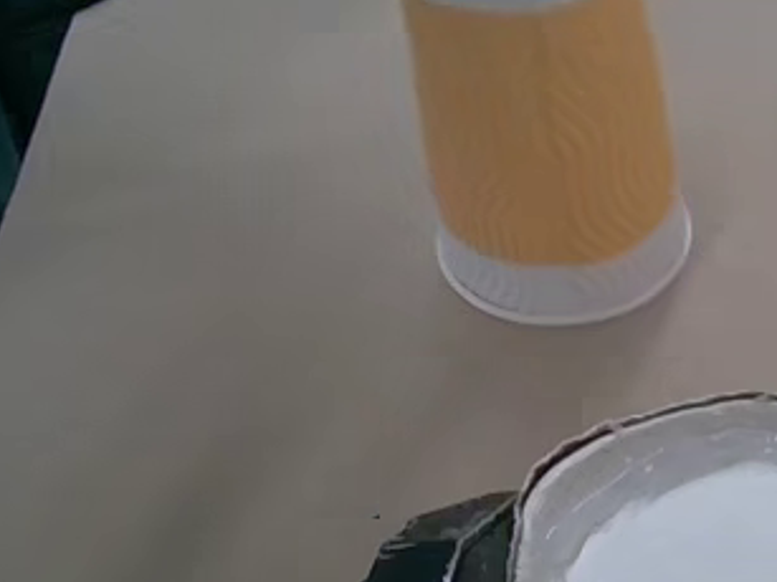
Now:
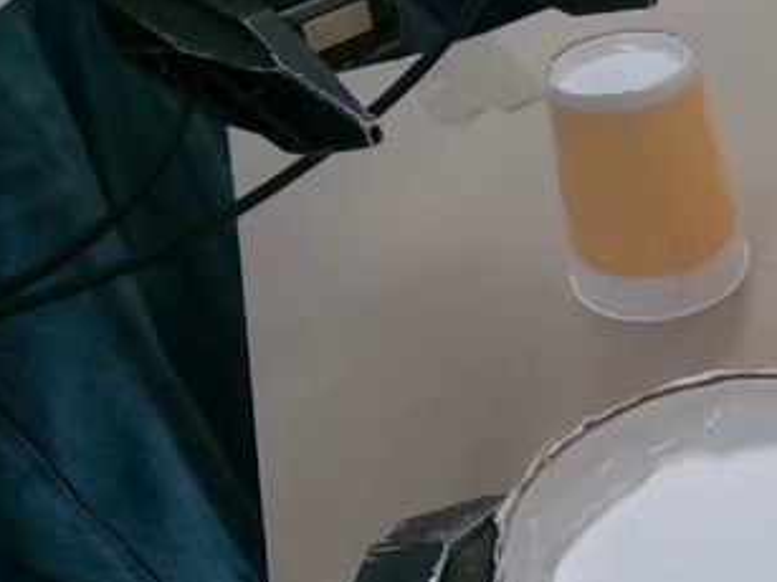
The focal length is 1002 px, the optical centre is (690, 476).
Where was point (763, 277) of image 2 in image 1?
[720, 278]
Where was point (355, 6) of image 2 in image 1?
out of view
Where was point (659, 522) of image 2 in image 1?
moved
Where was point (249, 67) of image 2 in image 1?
out of view
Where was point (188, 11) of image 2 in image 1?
out of view
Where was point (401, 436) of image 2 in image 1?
[153, 439]
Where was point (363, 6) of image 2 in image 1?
out of view
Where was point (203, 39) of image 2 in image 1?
out of view
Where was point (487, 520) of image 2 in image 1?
on the gripper
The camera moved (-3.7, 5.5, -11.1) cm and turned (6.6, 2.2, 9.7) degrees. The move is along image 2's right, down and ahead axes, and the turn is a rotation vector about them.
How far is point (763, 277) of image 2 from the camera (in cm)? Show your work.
Match in image 1: (720, 278)
Lens distortion: small
Without the rotation = (720, 278) rotated by (-6.6, -2.2, -9.7) degrees = (658, 396)
Disparity in y = 396 - 277 = 119 px
Pixels from centre = 396 - 476 = -80 px
Depth = (focal length × move down - pixels from centre × move ahead) / disparity = (1002 × 5.5 - (-80) × (-11.1)) / 119 = (5511 - 888) / 119 = 4623 / 119 = 38.8 cm
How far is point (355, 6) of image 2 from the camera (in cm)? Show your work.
Match in image 1: out of view, so can't triangulate
Depth by eye ≈ 22.6 cm
